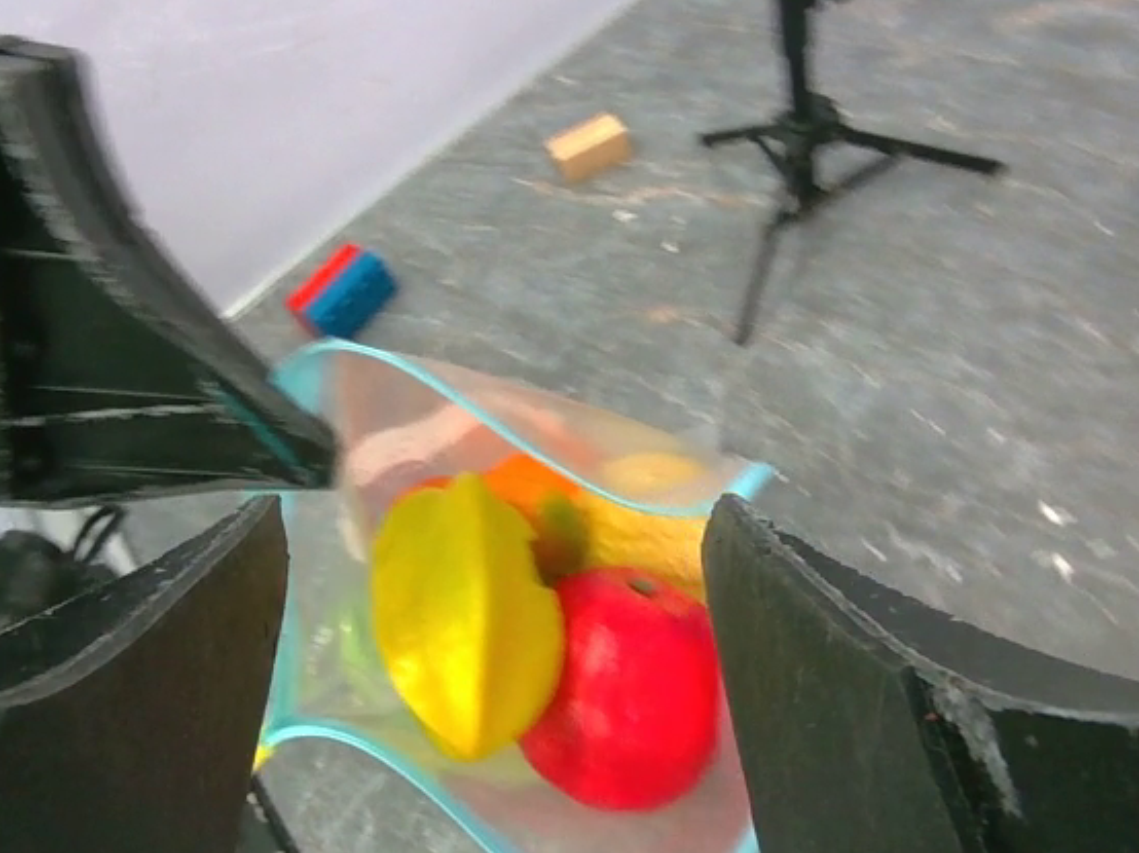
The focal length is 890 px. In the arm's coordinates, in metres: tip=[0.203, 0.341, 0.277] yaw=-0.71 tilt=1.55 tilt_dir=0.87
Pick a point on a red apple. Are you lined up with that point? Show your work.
Red apple: pixel (619, 743)
Where the gripper would land if it went straight down: (667, 773)
Gap right in the image: about -0.011 m
Gap up in the image: about 0.006 m
Image right, in the arm's axes = (cos(yaw), sin(yaw)) = (cos(-0.71), sin(-0.71)) = (0.758, -0.652)
Image up, in the arm's axes = (-sin(yaw), cos(yaw)) = (0.652, 0.758)
Move = gap right * image right + gap up * image up = -0.011 * (0.758, -0.652) + 0.006 * (0.652, 0.758) = (-0.004, 0.012) m
Target = tip + move = (0.203, 0.341) + (-0.004, 0.012) = (0.199, 0.353) m
Length of the move = sqrt((-0.004)^2 + 0.012^2) = 0.013 m
Lined up (within 0.02 m)? 0.013 < 0.02, so yes
